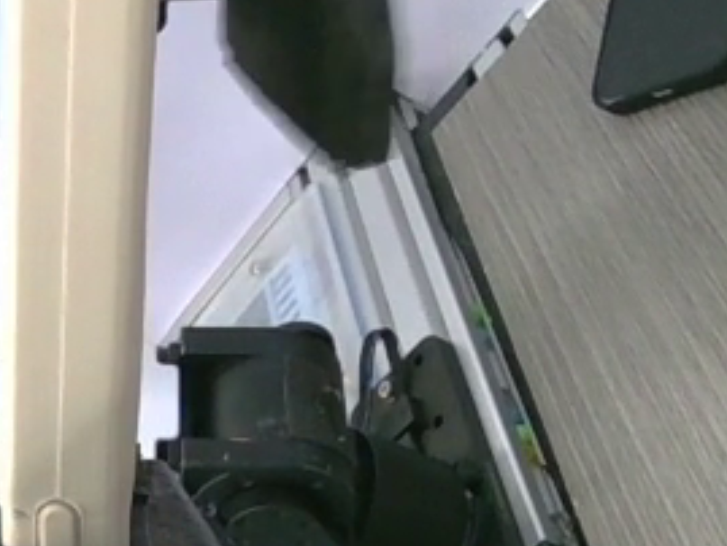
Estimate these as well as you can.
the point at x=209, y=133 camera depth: 741 millimeters.
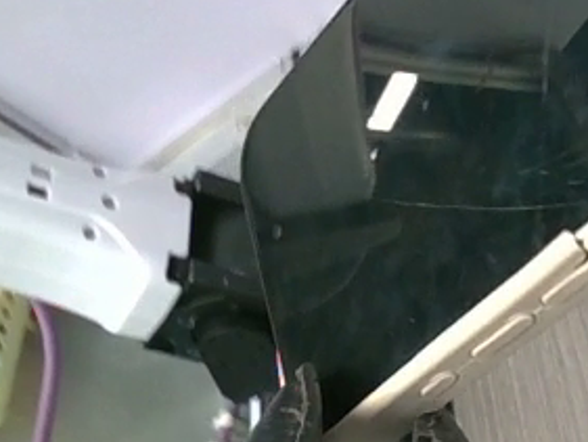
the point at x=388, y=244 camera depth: 144 millimeters.
